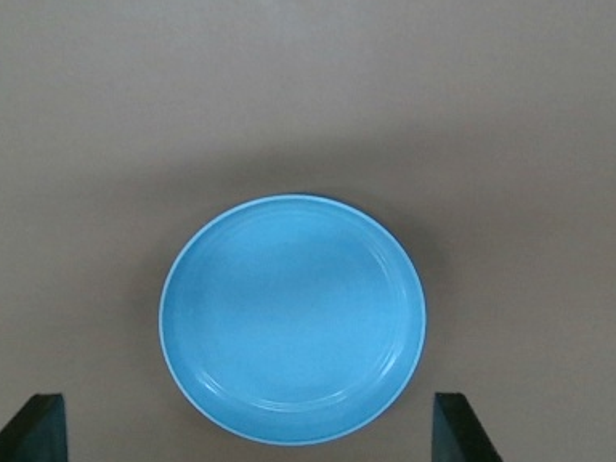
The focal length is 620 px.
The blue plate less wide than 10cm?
no
